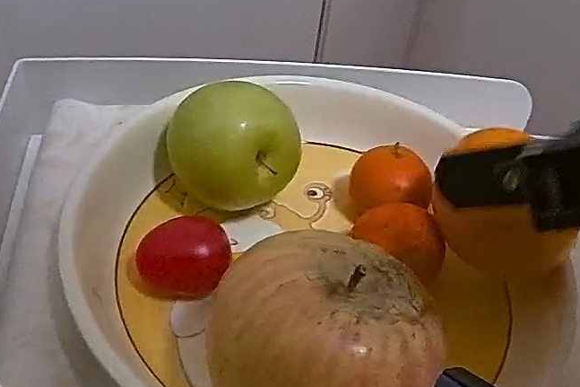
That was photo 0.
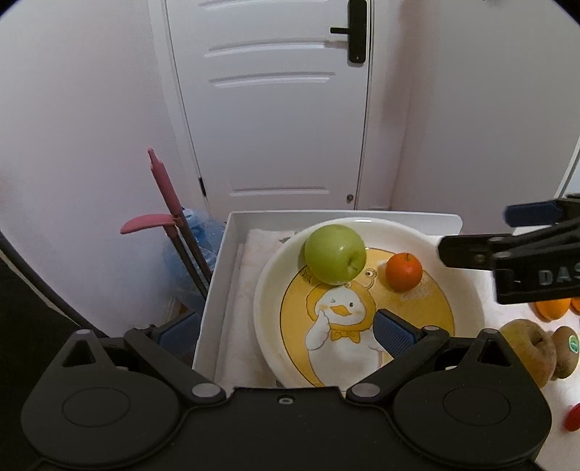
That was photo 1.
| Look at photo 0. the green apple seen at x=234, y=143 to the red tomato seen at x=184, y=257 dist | 4.9 centimetres |
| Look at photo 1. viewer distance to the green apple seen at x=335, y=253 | 21.7 centimetres |
